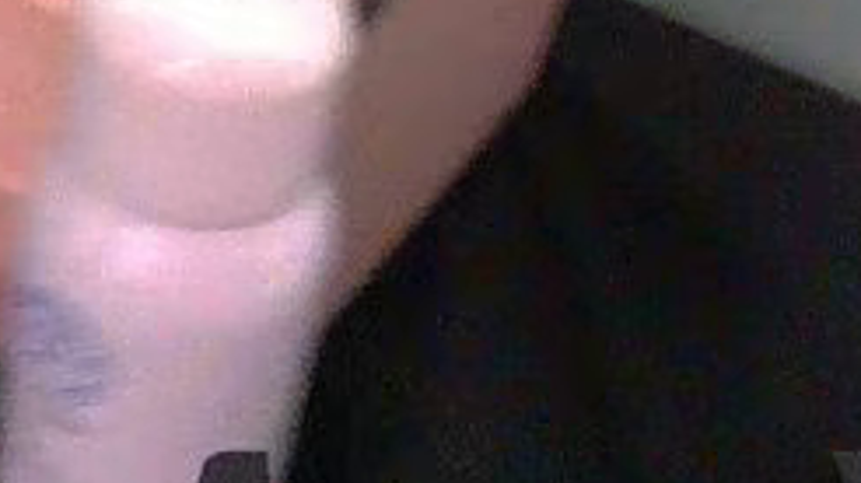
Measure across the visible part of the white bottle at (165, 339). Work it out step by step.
True span: about 4.3 cm
Opposite edges: (5, 310), (308, 365)
Span in pixels = sqrt((308 - 5)^2 + (365 - 310)^2) = 308 px
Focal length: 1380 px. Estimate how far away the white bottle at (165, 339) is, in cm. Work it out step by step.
Depth = focal length * true span / span in pixels = 1380 * 4.3 / 308 = 19.3 cm
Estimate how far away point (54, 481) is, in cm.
19.8
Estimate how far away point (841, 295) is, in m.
0.386
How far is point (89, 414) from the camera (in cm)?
18.8
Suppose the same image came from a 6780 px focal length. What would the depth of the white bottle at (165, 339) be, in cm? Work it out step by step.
Depth = focal length * true span / span in pixels = 6780 * 4.3 / 308 = 94.7 cm
